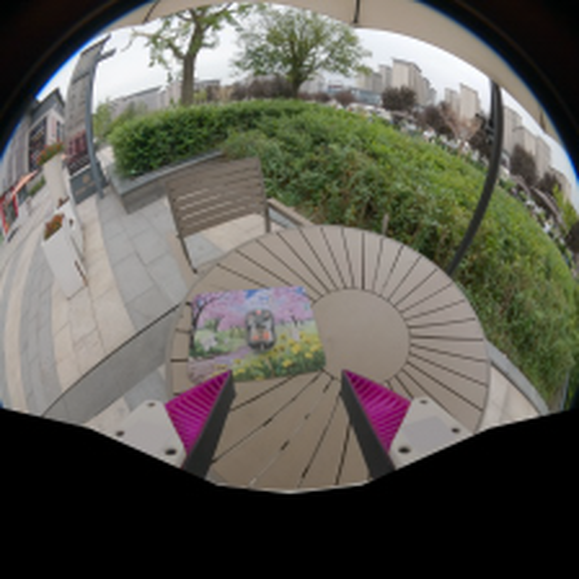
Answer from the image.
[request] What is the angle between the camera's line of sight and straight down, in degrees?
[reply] 42
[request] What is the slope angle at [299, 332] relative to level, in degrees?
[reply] 1
